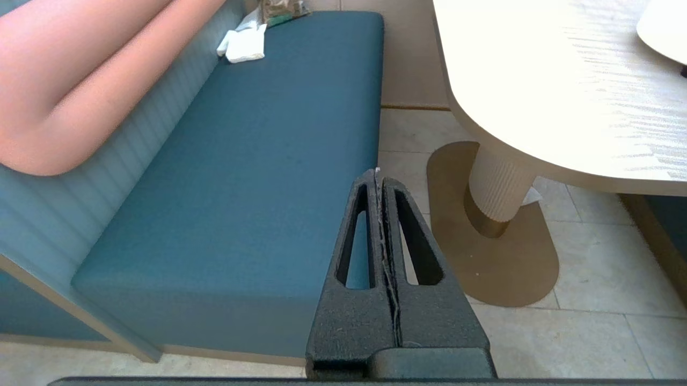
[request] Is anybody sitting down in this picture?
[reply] No
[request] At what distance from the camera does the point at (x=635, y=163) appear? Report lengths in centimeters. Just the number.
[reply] 34
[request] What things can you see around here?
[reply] There is a padded bench with a pink cushion-like roll on its back, a white crumpled item and a plastic bag at the far end, a pale table on a pedestal with a white object on top, a tiled floor and a black gripper.
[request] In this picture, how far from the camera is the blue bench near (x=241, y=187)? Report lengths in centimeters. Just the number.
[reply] 74
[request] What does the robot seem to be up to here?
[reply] Possibly tidying up a seating area
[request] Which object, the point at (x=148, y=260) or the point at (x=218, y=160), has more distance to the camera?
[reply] point at (x=218, y=160)
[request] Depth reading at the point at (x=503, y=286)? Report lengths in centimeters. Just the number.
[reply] 112
